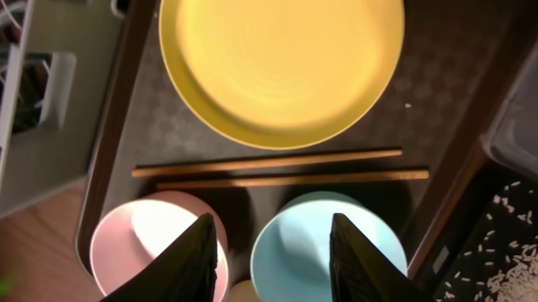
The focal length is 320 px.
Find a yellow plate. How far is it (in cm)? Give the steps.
Position in the image: (282, 19)
Opposite edges: (162, 49), (399, 49)
Span in pixels = 399 − 162 = 237 px
Actual span ≈ 18.3 cm
Distance from the camera = focal length × actual span ÷ span in pixels = 320 × 18.3 ÷ 237 = 24.7 cm
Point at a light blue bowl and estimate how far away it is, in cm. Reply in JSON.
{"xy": [290, 273], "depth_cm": 29.6}
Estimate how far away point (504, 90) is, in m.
0.247
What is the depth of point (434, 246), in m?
0.280
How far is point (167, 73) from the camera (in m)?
0.276
